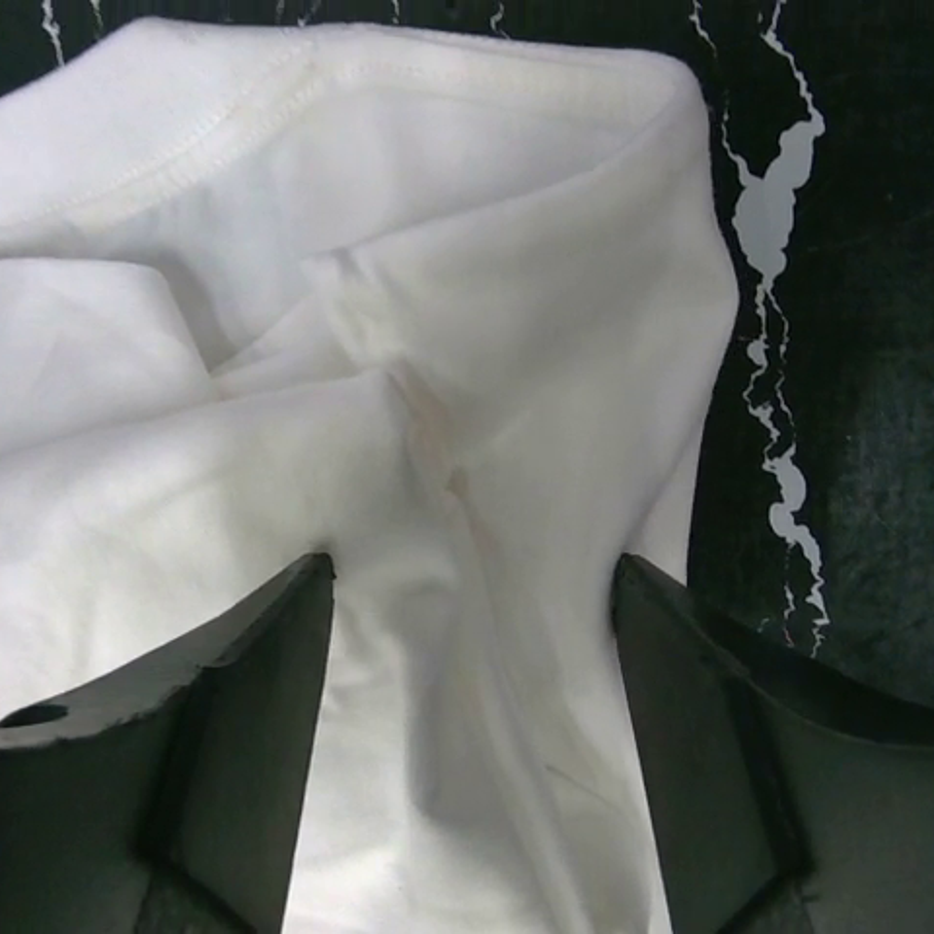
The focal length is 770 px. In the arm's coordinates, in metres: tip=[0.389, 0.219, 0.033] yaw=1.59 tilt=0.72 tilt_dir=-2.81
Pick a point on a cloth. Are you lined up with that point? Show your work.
Cloth: at (228, 302)
Spot straight below the gripper: (467, 574)
Error right in the image ≈ -0.054 m
Error up in the image ≈ 0.053 m
Image right, in the arm's axes = (cos(yaw), sin(yaw)) = (cos(1.59), sin(1.59)) = (-0.019, 1.000)
Image up, in the arm's axes = (-sin(yaw), cos(yaw)) = (-1.000, -0.019)
Move = error right × image right + error up × image up = -0.054 × (-0.019, 1.000) + 0.053 × (-1.000, -0.019) = (-0.052, -0.055) m
Goal = tip + move = (0.389, 0.219) + (-0.052, -0.055) = (0.337, 0.164) m
Distance to move = √((-0.052)² + (-0.055)²) = 0.076 m
Lined up (within 0.02 m)? 0.076 ≥ 0.02, so no
